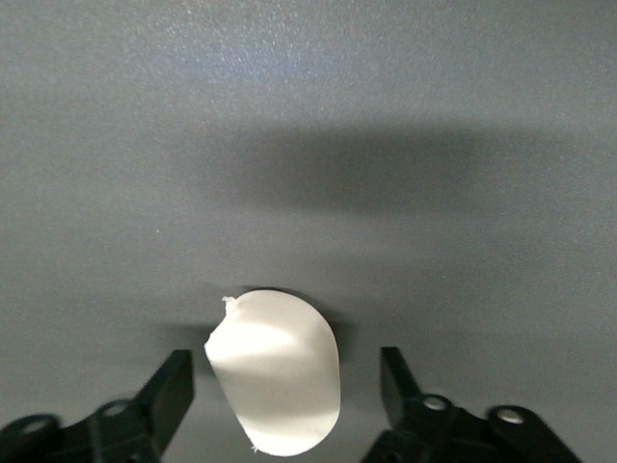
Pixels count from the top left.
Depth estimate for point 278,132, please. I need it in millimeters. Answer in JSON.
Answer: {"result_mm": 139}
Let me check the distance from point 332,165 to point 507,287. I need it in millimeters. Answer in JSON.
Answer: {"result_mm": 91}
For this image, determine the depth of point 507,287. I need it in millimeters. Answer in JSON.
Answer: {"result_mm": 158}
Which of point 524,342 or point 21,143 is the shorter distance from the camera? Answer in JSON.
Answer: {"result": "point 21,143"}
How much is the distance from point 21,143 to point 524,342 (millimeters)? Answer in JSON.
Answer: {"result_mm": 225}
Give me the range from the camera to point 425,171. I need it in millimeters. Answer in JSON.
Answer: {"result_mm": 142}
depth of point 332,165
I need it in millimeters. Answer in JSON.
Answer: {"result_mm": 142}
